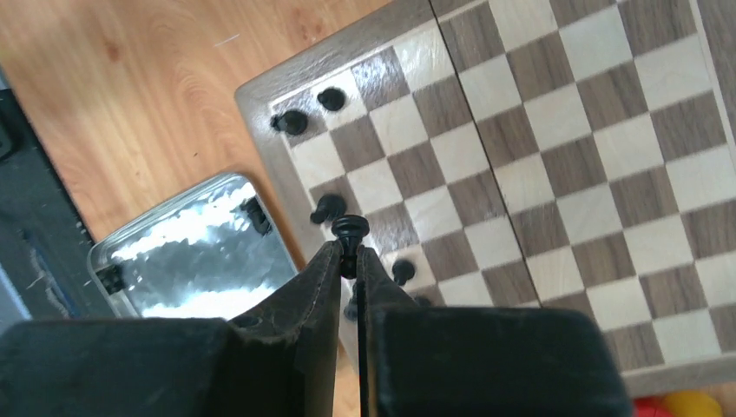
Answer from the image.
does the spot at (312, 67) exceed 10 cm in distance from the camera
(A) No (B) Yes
(B) Yes
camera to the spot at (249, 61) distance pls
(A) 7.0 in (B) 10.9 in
(B) 10.9 in
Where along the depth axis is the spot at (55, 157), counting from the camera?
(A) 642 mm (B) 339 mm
(B) 339 mm
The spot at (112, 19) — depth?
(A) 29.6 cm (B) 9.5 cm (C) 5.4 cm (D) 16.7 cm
(A) 29.6 cm
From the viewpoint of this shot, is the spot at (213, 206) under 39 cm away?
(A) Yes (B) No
(A) Yes
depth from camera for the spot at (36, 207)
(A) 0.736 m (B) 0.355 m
(B) 0.355 m
